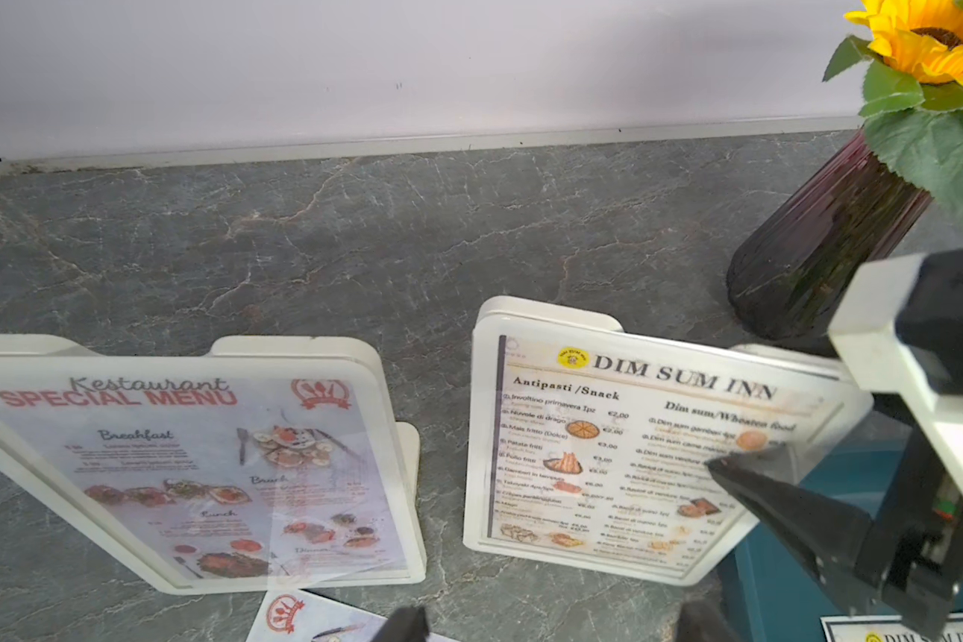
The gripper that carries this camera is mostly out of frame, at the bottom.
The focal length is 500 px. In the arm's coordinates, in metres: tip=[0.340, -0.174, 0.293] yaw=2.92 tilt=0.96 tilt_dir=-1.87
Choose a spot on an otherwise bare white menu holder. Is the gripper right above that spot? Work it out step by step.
Otherwise bare white menu holder: pixel (231, 464)
Going straight down, the gripper lands at: (493, 636)
Gap right in the image: about -0.126 m
Gap up in the image: about 0.064 m
Image right, in the arm's axes = (cos(yaw), sin(yaw)) = (cos(2.92), sin(2.92)) = (-0.976, 0.220)
Image up, in the arm's axes = (-sin(yaw), cos(yaw)) = (-0.220, -0.976)
Move = gap right * image right + gap up * image up = -0.126 * (-0.976, 0.220) + 0.064 * (-0.220, -0.976) = (0.109, -0.090) m
New position = tip + move = (0.340, -0.174) + (0.109, -0.090) = (0.449, -0.264) m
Length of the move = sqrt(0.109^2 + (-0.090)^2) = 0.141 m
Lined up (within 0.02 m)? 0.141 >= 0.02, so no
